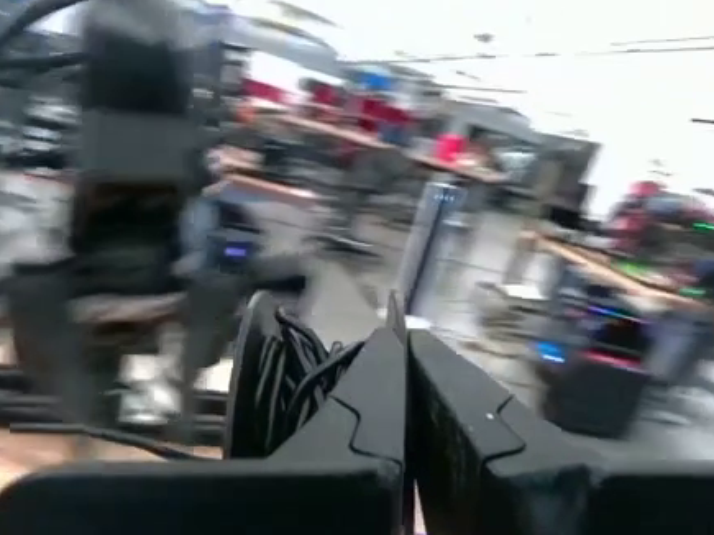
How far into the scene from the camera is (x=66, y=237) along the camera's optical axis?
232 mm

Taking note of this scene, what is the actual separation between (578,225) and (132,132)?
3.928m

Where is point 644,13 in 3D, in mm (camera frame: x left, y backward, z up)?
(-2334, -4287, 2061)

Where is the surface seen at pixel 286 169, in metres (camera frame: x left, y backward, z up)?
(0.301, -2.250, 0.416)

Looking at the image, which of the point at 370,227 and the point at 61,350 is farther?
the point at 370,227

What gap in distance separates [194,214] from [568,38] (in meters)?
5.239

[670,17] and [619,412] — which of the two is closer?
[619,412]

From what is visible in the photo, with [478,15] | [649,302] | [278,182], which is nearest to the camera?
[278,182]

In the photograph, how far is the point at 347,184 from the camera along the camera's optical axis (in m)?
4.385

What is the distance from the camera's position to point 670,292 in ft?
9.358

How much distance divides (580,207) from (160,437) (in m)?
3.770

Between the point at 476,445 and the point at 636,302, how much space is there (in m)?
3.451

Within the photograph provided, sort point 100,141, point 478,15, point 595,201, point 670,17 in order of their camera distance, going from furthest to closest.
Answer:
point 478,15, point 670,17, point 595,201, point 100,141

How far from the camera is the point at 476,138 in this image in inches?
198.64

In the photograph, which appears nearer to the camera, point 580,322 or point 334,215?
point 580,322

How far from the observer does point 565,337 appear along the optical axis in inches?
130.47

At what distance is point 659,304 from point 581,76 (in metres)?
2.713

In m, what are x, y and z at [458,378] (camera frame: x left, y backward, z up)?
(-0.015, -0.080, -0.017)

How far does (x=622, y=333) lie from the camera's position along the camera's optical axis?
9.898 ft

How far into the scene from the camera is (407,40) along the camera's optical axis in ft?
16.697

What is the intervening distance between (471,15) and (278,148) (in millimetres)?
3567

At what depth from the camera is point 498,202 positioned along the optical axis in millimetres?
5013

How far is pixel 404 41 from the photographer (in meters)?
5.101
